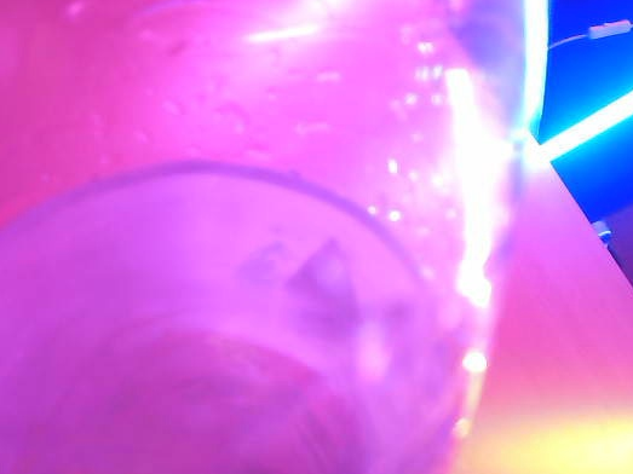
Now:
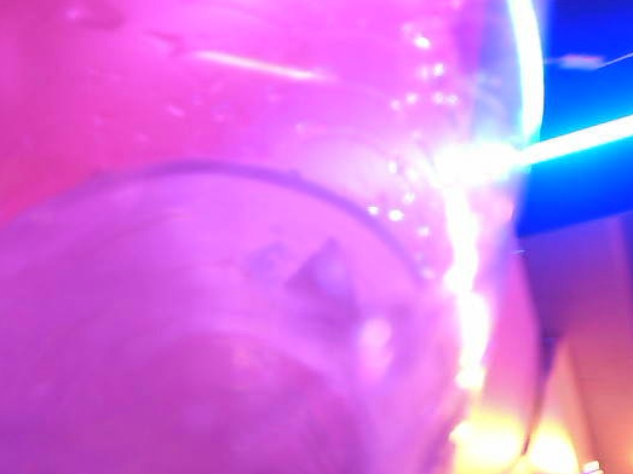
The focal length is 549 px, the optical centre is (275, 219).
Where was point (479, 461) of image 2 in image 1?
[605, 443]
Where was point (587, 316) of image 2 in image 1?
out of view
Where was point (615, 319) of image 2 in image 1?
out of view
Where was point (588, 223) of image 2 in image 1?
out of view
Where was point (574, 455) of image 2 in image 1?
out of view
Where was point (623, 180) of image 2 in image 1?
out of view
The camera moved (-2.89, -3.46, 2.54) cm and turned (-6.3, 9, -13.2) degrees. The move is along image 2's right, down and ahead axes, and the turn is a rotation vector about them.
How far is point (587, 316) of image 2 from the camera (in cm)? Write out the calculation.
Match in image 1: out of view, so can't triangulate
Estimated depth ≈ 110.1 cm
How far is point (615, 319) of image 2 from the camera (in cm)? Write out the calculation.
Match in image 1: out of view, so can't triangulate
Estimated depth ≈ 108.2 cm
